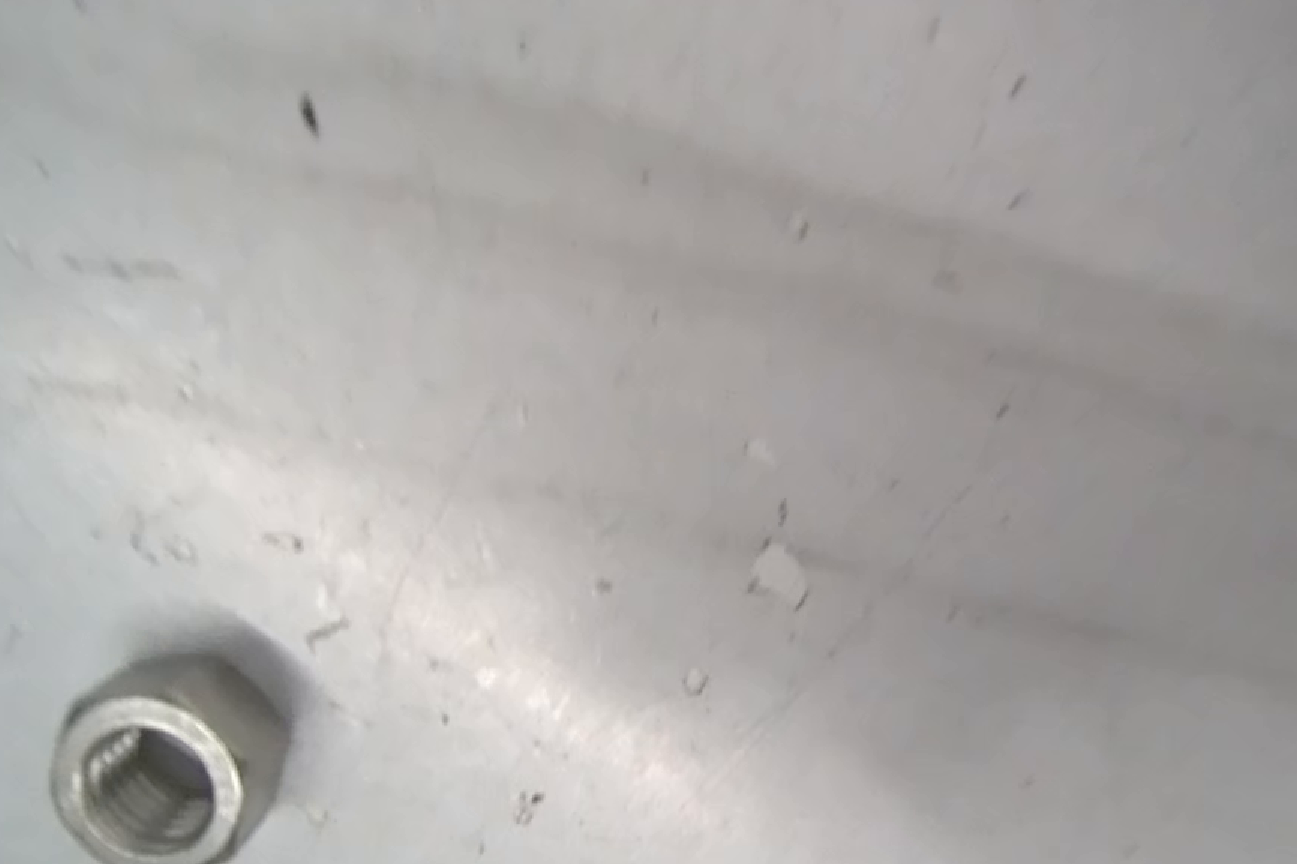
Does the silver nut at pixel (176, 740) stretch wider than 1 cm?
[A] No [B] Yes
[B] Yes
